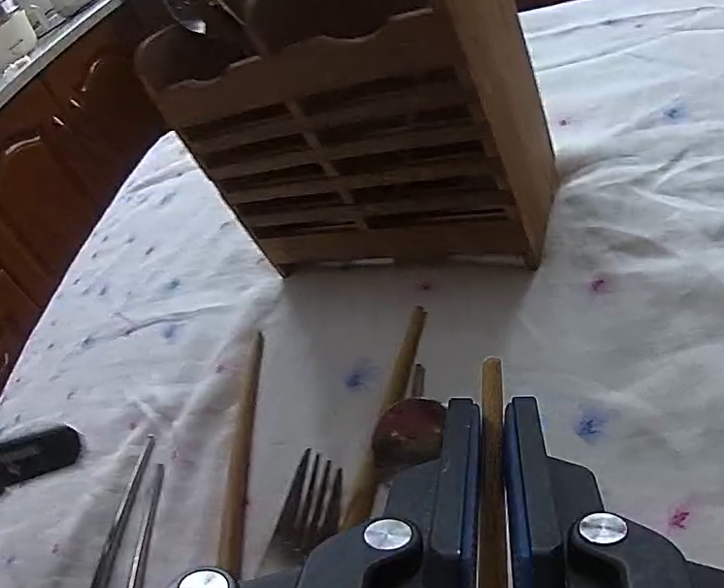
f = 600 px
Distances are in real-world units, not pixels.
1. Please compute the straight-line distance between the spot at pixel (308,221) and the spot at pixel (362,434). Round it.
11 centimeters
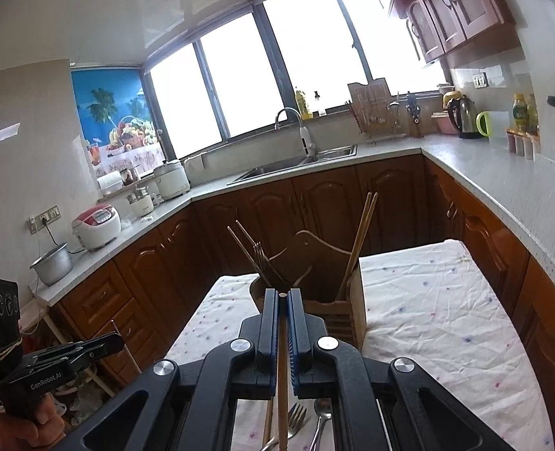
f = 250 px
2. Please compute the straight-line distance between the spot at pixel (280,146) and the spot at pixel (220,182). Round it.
53 centimeters
